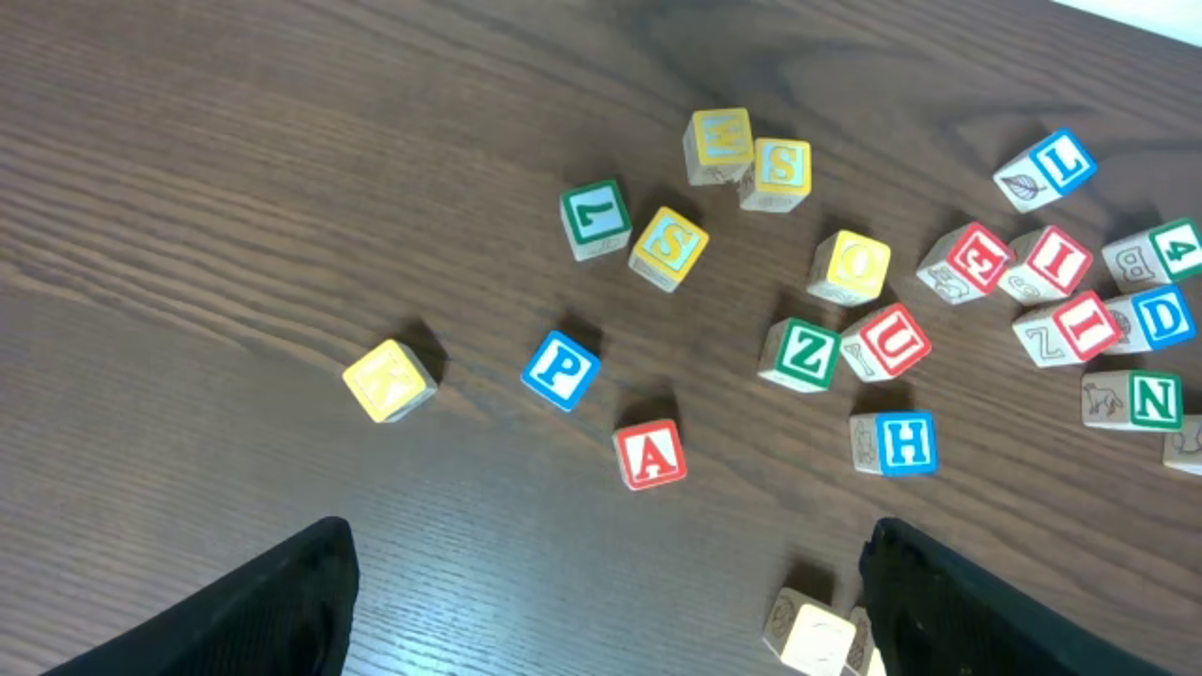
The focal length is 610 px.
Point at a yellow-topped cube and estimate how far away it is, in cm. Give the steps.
Location: (720, 149)
Edge pixels: (714, 109), (723, 182)
Span in pixels = √((723 - 714)² + (182 - 109)²) = 74 px
Actual span ≈ 3.8 cm
Distance = focal length × actual span / span in pixels = 610 × 3.8 / 74 = 31.3 cm
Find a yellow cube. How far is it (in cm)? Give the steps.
Location: (669, 246)
Edge pixels: (649, 278), (687, 220)
Span in pixels = √((687 - 649)² + (278 - 220)²) = 69 px
Actual span ≈ 3.6 cm
Distance = focal length × actual span / span in pixels = 610 × 3.6 / 69 = 31.8 cm
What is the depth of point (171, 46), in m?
0.344
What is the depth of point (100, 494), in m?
0.309
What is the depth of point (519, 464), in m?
0.324
